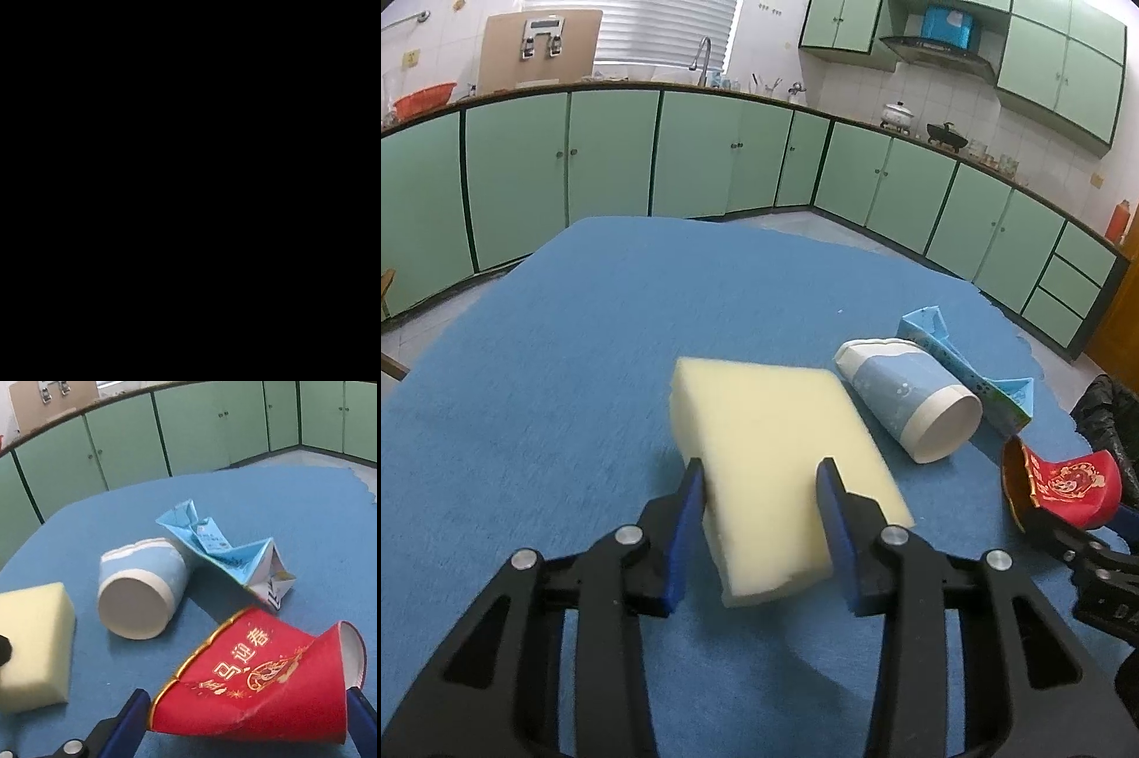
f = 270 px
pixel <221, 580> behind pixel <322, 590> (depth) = 3.8 centimetres.
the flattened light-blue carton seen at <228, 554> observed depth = 17.4 centimetres.
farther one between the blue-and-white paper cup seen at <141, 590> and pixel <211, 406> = Pixel <211, 406>.
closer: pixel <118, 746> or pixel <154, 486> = Pixel <118, 746>.
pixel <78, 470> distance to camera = 144.5 centimetres.
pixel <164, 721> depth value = 10.1 centimetres.
